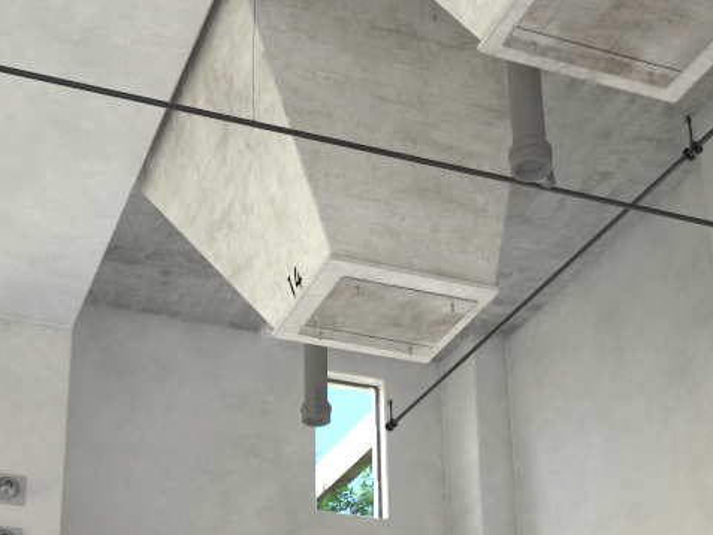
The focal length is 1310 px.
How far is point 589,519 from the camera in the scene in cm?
1296

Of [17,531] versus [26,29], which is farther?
[17,531]

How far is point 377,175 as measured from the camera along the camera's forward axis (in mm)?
8918

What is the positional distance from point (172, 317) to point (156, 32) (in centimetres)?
556

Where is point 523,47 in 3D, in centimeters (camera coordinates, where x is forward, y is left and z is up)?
(698, -84, 108)

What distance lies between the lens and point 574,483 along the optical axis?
13.4 metres

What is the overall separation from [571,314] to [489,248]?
211 inches

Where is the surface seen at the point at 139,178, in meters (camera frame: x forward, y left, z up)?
(11.50, 1.85, 0.74)

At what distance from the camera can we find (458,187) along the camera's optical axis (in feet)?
30.0

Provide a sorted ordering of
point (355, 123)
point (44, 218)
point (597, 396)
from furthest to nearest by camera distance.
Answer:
1. point (597, 396)
2. point (44, 218)
3. point (355, 123)

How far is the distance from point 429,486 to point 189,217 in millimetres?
5733

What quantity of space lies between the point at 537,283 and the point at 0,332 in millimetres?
5626

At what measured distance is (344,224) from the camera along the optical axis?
28.3ft

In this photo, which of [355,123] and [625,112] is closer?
[355,123]

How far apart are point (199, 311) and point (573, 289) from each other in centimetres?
407

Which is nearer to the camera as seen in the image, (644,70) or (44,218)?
(644,70)

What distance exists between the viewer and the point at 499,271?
14092 mm

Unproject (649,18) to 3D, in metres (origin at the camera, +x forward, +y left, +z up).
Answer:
(6.83, -1.43, 1.19)

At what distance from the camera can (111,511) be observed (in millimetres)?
13337

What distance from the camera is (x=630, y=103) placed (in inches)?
463

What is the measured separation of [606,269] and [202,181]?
513cm

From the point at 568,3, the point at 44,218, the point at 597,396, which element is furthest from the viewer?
the point at 597,396

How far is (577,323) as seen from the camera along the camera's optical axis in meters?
14.0
